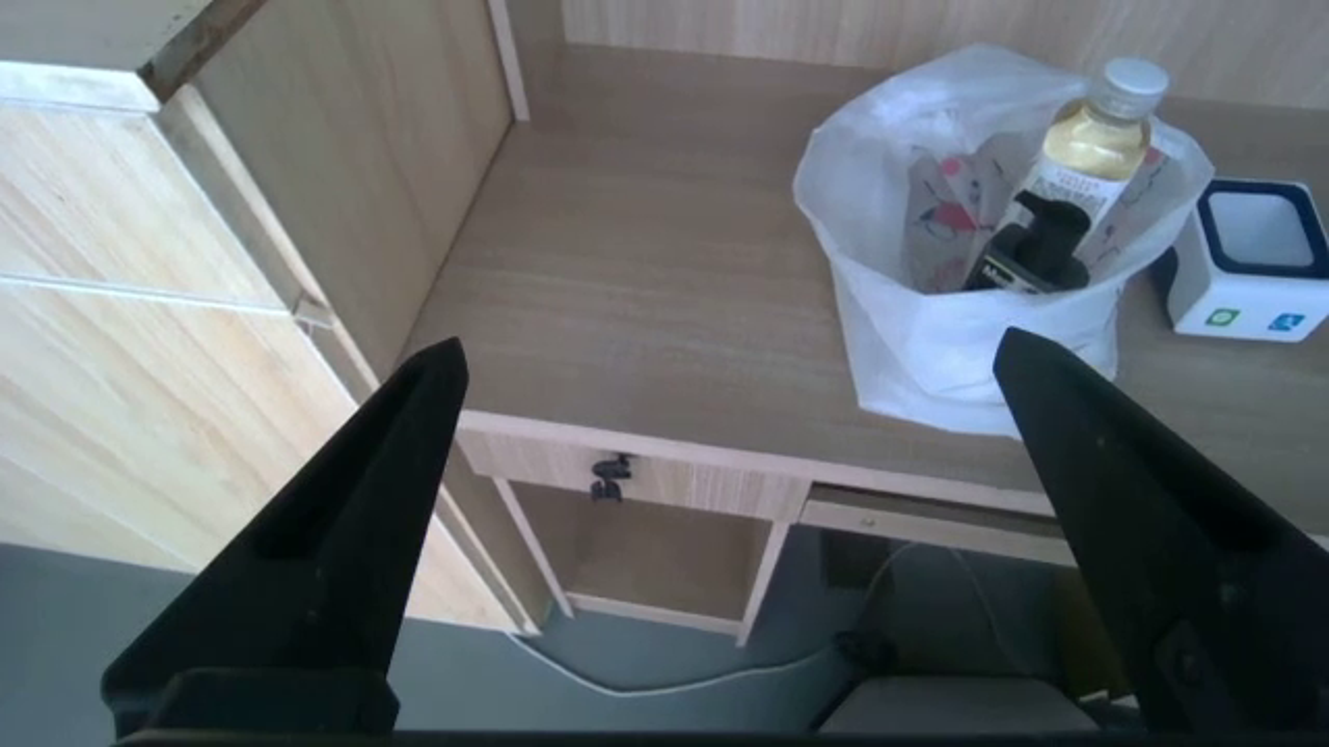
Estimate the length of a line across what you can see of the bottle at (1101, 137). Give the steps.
Actual size ≈ 5.9 cm
Endpoints: (1059, 114), (1143, 161)
Apparent size = √((1143 - 1059)² + (161 - 114)²) = 96 px
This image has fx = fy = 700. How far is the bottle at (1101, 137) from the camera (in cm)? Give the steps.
Distance = focal length × actual size / apparent size = 700 × 5.9 / 96 = 43.0 cm
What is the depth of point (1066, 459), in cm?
10.7
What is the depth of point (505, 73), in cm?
62.5
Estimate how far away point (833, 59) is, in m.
0.710
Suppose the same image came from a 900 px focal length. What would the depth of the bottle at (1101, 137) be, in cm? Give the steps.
Distance = focal length × actual size / apparent size = 900 × 5.9 / 96 = 55.3 cm
